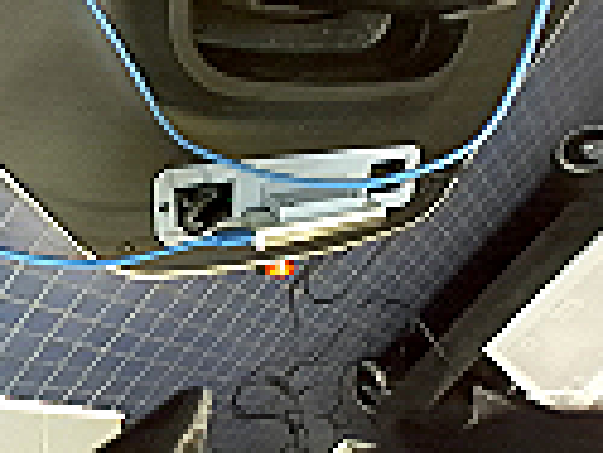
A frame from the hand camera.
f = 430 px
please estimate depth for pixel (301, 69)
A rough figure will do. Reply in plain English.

Its depth is about 11 in.

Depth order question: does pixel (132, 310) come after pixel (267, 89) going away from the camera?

yep

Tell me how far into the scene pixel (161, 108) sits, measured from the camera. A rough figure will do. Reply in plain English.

Approximately 9 in.

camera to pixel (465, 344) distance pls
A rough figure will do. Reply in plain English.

Approximately 41 in.

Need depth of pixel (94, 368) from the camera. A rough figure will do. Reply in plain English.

Pixel (94, 368) sits about 29 in away.

